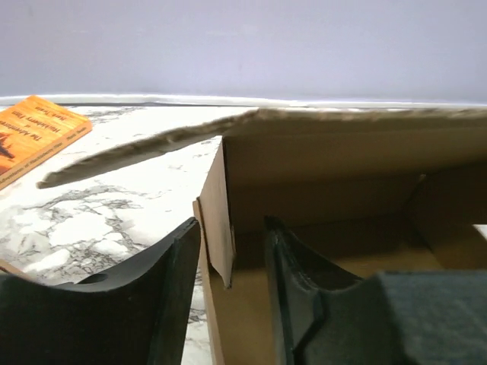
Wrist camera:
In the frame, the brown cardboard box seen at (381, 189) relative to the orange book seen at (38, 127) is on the right.
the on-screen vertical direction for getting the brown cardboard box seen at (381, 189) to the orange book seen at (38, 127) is up
